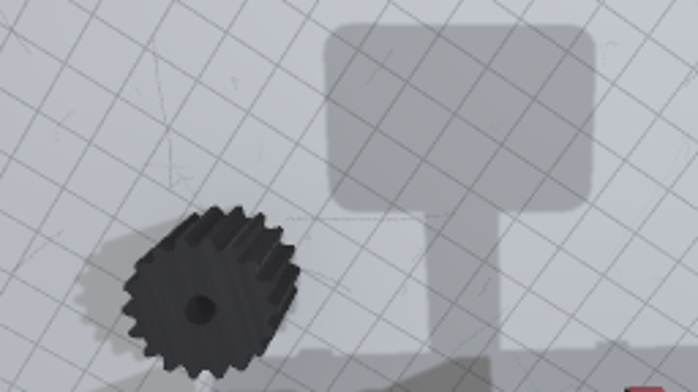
the gear @ (x=219, y=276) range from camera	15 centimetres
depth at the point at (x=194, y=197)	17 centimetres
the point at (x=500, y=235) depth from viewpoint	16 centimetres
measured depth of the point at (x=503, y=9)	14 centimetres
depth to the point at (x=115, y=28)	16 centimetres
dist the gear @ (x=219, y=276) to the point at (x=500, y=235)	6 centimetres
